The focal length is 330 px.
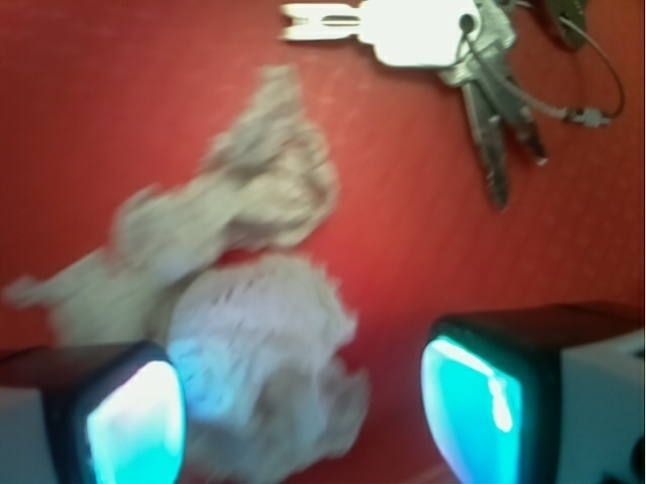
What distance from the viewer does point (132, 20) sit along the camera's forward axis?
7.3 centimetres

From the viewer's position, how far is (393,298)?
88mm

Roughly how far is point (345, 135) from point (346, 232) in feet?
0.08

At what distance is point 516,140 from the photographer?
0.09 metres

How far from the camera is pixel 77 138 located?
0.07m

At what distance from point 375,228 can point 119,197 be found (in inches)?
2.46

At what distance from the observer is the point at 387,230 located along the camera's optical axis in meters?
0.09

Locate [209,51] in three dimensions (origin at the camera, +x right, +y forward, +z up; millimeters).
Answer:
(-23, 77, 47)

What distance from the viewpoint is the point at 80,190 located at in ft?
0.24

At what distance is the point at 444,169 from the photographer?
0.09m

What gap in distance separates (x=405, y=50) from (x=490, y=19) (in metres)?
0.03

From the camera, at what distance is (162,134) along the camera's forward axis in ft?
0.25

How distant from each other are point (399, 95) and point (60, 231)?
0.09 metres

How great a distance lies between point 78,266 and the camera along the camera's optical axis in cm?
7.4

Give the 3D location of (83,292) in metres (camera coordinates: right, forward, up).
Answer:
(-0.051, 0.073, -0.010)

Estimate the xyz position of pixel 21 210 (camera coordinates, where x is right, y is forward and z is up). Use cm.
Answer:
(-6.5, 7.1, 0.8)
